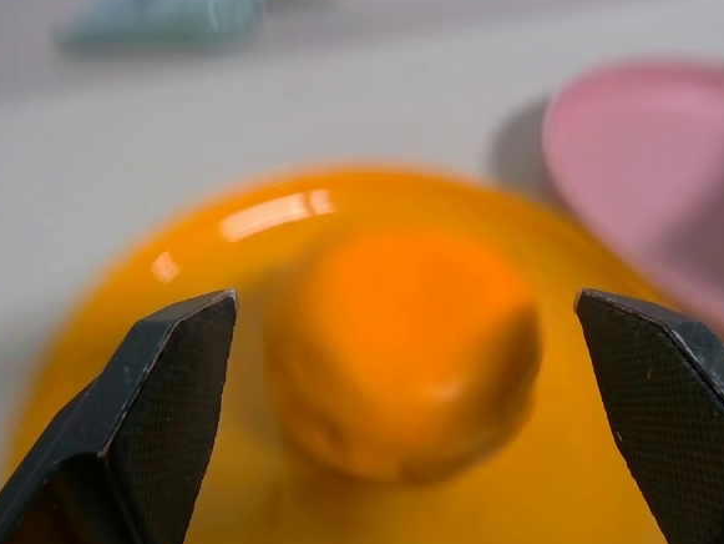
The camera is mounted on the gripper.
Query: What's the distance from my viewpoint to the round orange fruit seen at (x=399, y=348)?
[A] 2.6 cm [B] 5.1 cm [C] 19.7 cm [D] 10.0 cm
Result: [D] 10.0 cm
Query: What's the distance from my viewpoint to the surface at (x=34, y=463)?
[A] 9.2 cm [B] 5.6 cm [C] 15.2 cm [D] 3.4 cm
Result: [B] 5.6 cm
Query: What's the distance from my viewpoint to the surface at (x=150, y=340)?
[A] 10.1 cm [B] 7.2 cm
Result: [B] 7.2 cm
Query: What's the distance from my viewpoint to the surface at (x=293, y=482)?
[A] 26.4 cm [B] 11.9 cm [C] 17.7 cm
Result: [B] 11.9 cm
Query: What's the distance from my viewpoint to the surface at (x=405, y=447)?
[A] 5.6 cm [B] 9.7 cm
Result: [B] 9.7 cm
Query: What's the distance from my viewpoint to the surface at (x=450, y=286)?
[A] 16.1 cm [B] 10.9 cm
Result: [B] 10.9 cm
